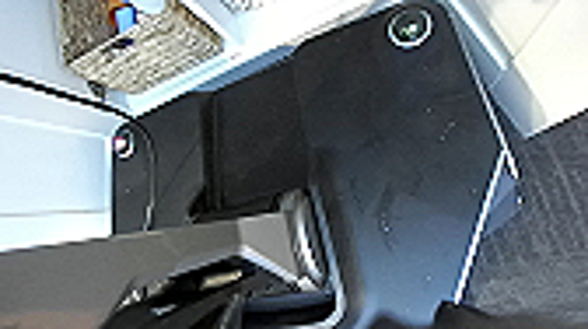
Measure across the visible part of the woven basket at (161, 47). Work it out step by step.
Actual span ≈ 37.2 cm
Endpoints: (64, 47), (218, 47)
Apparent span = 218 − 64 = 154 px
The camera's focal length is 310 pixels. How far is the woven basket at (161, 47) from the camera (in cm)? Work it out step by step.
Distance from the camera = focal length × actual span ÷ apparent span = 310 × 37.2 ÷ 154 = 74.9 cm
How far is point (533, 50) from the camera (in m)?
0.38
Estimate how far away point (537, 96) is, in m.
0.42
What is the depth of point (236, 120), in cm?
56.1
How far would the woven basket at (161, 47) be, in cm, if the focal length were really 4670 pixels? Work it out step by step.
Distance from the camera = focal length × actual span ÷ apparent span = 4670 × 37.2 ÷ 154 = 1128.1 cm
